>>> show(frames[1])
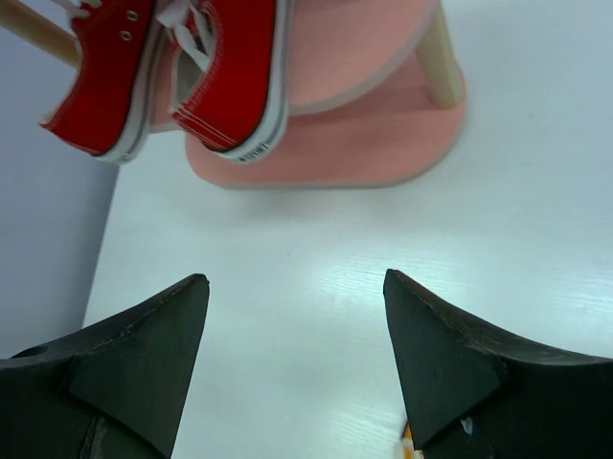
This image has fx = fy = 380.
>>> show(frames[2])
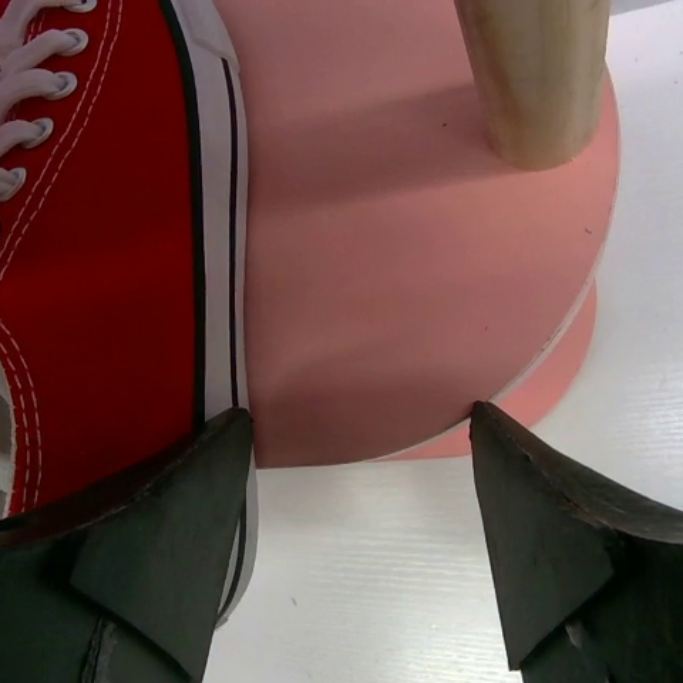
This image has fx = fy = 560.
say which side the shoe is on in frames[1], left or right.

left

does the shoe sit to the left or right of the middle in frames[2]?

left

